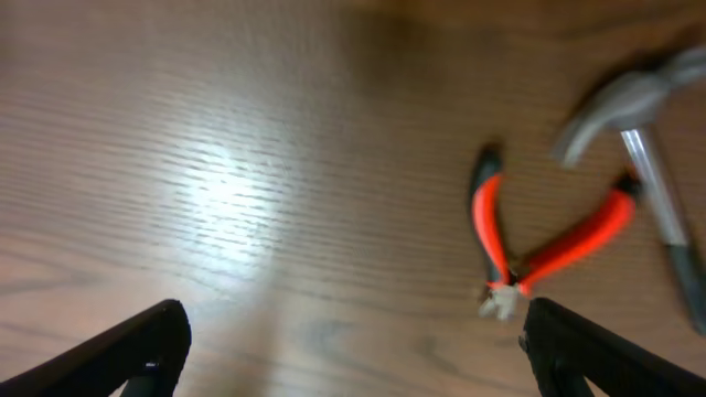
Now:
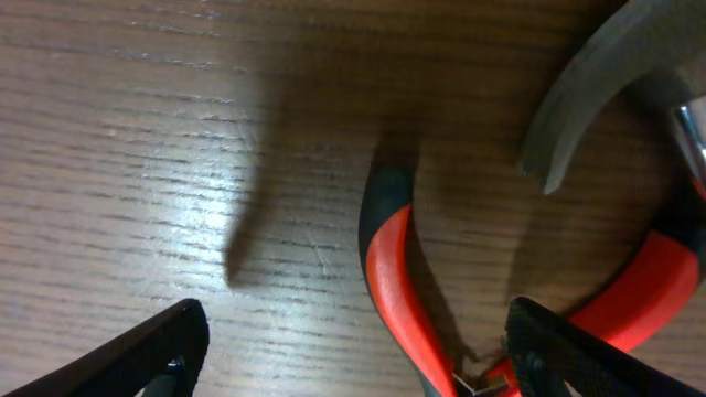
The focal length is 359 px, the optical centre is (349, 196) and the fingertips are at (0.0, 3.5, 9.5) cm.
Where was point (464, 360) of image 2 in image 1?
[510, 258]
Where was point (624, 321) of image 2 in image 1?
[597, 233]
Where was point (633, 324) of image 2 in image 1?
[602, 232]
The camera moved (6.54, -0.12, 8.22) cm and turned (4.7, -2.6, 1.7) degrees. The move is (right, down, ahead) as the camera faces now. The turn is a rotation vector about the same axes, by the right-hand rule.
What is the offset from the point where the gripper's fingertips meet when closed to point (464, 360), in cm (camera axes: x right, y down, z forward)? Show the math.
Same point in image 1: (510, 258)
Lens distortion: small
Corrected for the turn = (510, 258) rotated by (-4.7, 2.6, -1.7) degrees = (535, 285)
Shift in y = 285 - 360 = -75 px
Pixels from centre = 285 - 196 = 89 px
Depth = (focal length × move down - pixels from centre × move ahead) / shift = (359 × (-0.12) - 89 × 8.22) / (-75) = (-43.08 - 731.58) / (-75) = -774.66 / (-75) = 10.3 cm
Right of the camera = (x - centre x) × depth / focal length = (464 - 349) × 10.3 / 359 = 3.3 cm
Down from the camera = (y - centre y) × depth / focal length = (360 - 196) × 10.3 / 359 = 4.7 cm
From the fingertips = (right, down, depth) - fingertips = (3.3, 4.7, 10.3) - (0.0, 3.5, 9.5) = (3.3, 1.2, 0.8) cm
Between the fingers? maybe
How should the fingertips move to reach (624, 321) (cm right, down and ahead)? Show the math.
Same point in image 1: (597, 233)
Lens distortion: small
Corrected for the turn = (597, 233) rotated by (-4.7, 2.6, -1.7) degrees = (626, 257)
Shift in y = 257 - 321 = -64 px
Pixels from centre = 257 - 196 = 61 px
Depth = (focal length × move down - pixels from centre × move ahead) / shift = (359 × (-0.12) - 61 × 8.22) / (-64) = (-43.08 - 501.42) / (-64) = -544.5 / (-64) = 8.5 cm
Right of the camera = (x - centre x) × depth / focal length = (624 - 349) × 8.5 / 359 = 6.5 cm
Down from the camera = (y - centre y) × depth / focal length = (321 - 196) × 8.5 / 359 = 3.0 cm
From the fingertips = (right, down, depth) - fingertips = (6.5, 3.0, 8.5) - (0.0, 3.5, 9.5) = (6.5, -0.5, -1.0) cm
Between the fingers? no
